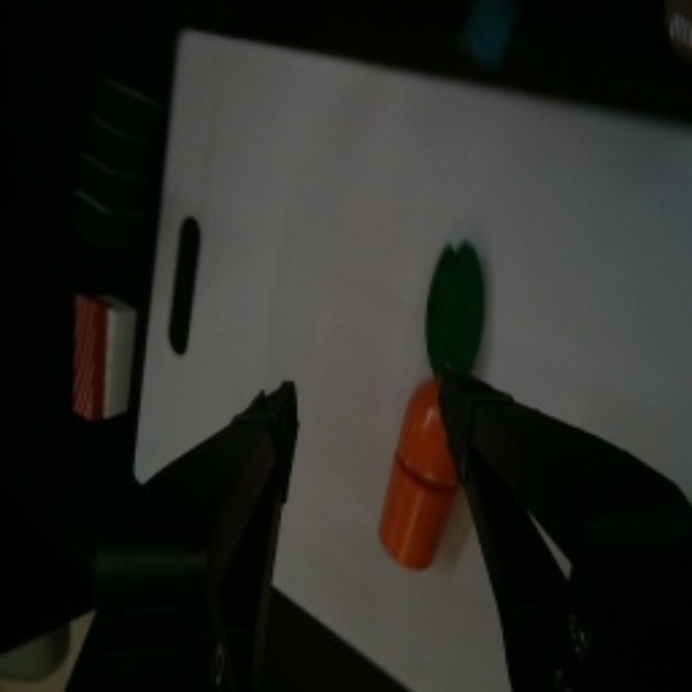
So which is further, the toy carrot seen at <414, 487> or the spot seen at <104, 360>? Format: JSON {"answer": "spot seen at <104, 360>"}
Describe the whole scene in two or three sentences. A dimly lit view shows a toy carrot with a green top lying on a white board that has a slot-shaped handle hole. Two black gripper jaws reach in from the bottom of the photo. A small red-and-white striped object and a dark green item sit in the shadows to the left of the board.
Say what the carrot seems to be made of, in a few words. Shiny, hard plastic or painted wood
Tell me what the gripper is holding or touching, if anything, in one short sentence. The gripper's jaws are open and not clearly holding anything, though the right jaw is very close to or touching the toy carrot.
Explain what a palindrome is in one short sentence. A palindrome is a word or phrase that reads the same forwards and backwards, such as "level".
